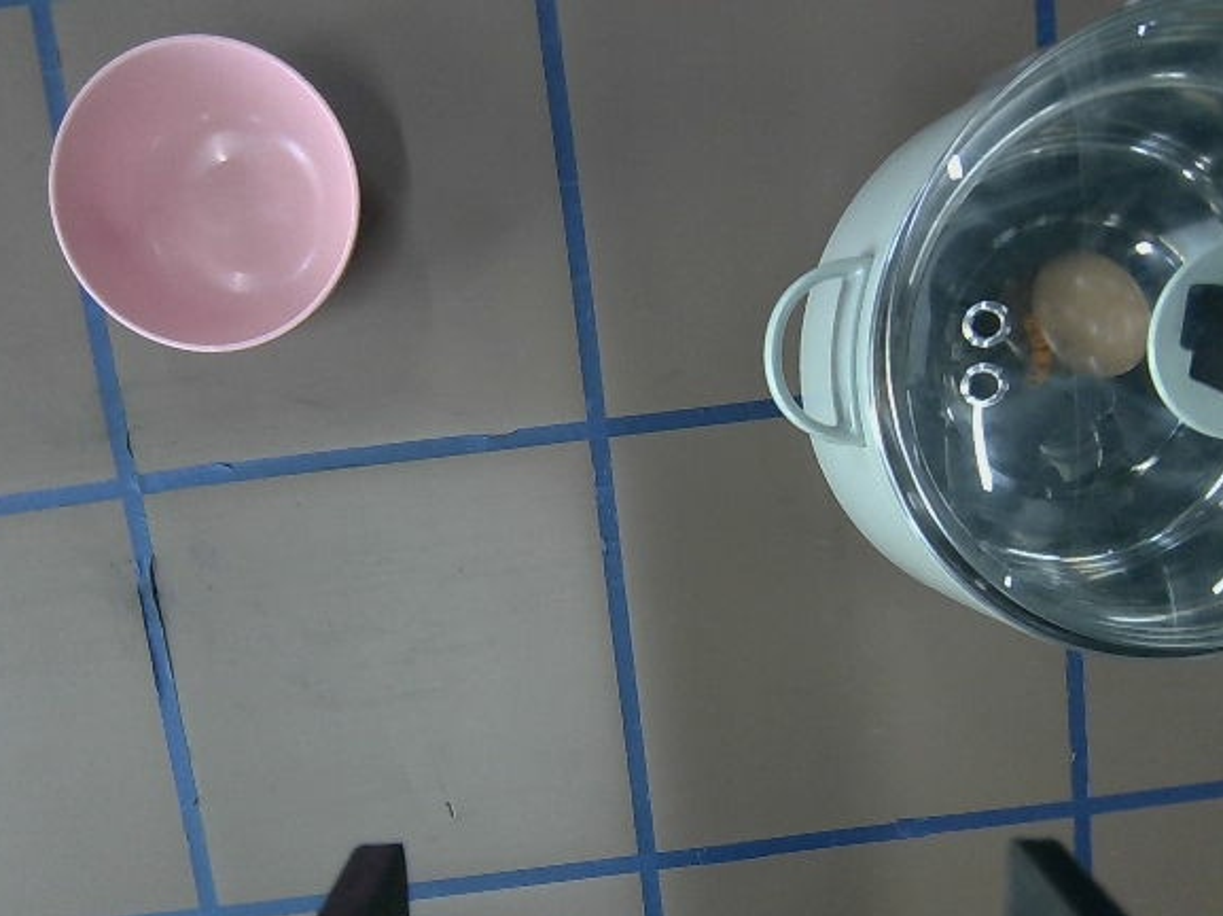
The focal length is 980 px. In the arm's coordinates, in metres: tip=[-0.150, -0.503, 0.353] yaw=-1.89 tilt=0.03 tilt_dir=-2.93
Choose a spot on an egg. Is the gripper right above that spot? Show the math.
Egg: pixel (1092, 308)
Going straight down, the gripper lands at: (637, 532)
Offset right in the image ≈ 0.193 m
Offset up in the image ≈ 0.108 m
Image right, in the arm's axes = (cos(yaw), sin(yaw)) = (cos(-1.89), sin(-1.89)) = (-0.314, -0.949)
Image up, in the arm's axes = (-sin(yaw), cos(yaw)) = (0.949, -0.314)
Move = offset right × image right + offset up × image up = 0.193 × (-0.314, -0.949) + 0.108 × (0.949, -0.314) = (0.042, -0.217) m
New position = tip + move = (-0.150, -0.503) + (0.042, -0.217) = (-0.108, -0.720) m
Length of the move = √(0.042² + (-0.217)²) = 0.221 m
Lined up (within 0.02 m)? 0.221 ≥ 0.02, so no
